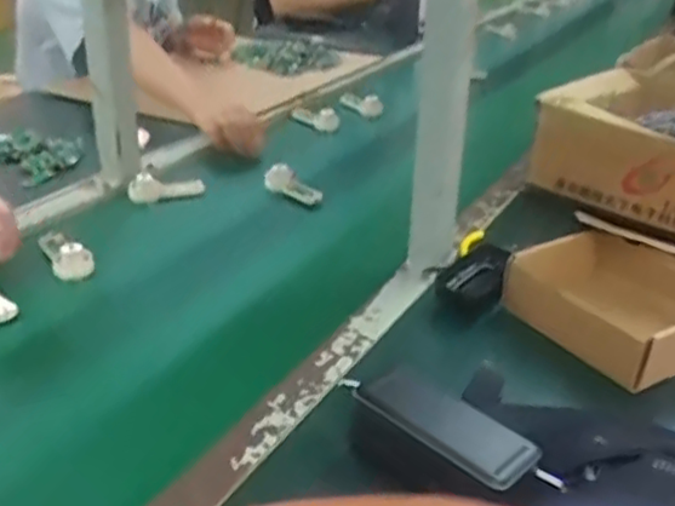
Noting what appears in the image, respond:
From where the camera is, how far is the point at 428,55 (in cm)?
69.6

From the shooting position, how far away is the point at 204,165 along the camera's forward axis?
1.064 meters

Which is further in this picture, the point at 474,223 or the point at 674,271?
the point at 474,223

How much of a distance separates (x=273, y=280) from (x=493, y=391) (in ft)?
0.810

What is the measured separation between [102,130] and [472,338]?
535 millimetres

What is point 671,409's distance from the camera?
23.68 inches

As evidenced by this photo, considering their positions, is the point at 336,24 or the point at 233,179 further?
the point at 336,24

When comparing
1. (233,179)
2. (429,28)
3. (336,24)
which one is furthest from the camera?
(336,24)

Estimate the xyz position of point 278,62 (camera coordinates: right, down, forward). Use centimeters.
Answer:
(-11.1, -35.6, 144.4)

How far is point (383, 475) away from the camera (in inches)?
21.36

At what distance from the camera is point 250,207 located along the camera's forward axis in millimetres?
942

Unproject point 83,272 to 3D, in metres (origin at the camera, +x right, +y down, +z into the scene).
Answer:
(-0.257, 0.020, 0.786)

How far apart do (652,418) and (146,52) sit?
0.902m

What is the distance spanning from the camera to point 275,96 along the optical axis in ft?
4.841

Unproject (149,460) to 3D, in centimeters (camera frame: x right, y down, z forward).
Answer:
(-15.3, 17.0, 63.4)

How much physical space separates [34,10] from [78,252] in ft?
2.467

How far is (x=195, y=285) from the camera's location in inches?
30.10

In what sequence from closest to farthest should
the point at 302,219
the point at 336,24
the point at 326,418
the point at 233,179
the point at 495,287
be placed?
the point at 326,418 < the point at 495,287 < the point at 302,219 < the point at 233,179 < the point at 336,24

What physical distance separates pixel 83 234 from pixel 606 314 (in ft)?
1.810

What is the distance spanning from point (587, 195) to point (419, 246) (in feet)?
0.848

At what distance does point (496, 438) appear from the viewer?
520 mm

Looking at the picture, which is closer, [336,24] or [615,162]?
[615,162]

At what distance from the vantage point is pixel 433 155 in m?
0.745
